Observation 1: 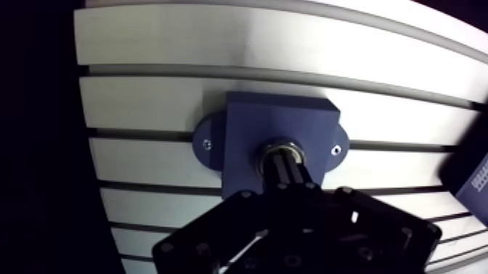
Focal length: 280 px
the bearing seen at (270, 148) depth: 18 cm
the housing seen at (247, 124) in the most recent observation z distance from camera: 18 cm
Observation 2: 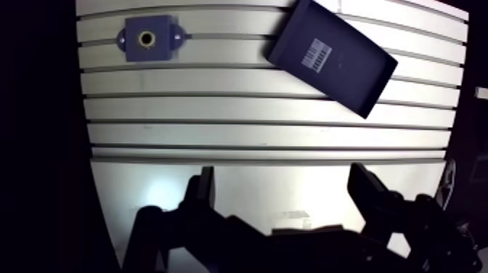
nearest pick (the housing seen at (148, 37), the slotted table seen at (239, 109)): the housing
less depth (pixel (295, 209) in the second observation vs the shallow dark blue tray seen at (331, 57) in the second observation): the shallow dark blue tray seen at (331, 57) in the second observation
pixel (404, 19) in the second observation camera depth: 42 cm
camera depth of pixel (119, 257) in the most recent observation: 61 cm
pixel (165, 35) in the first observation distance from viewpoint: 17 cm
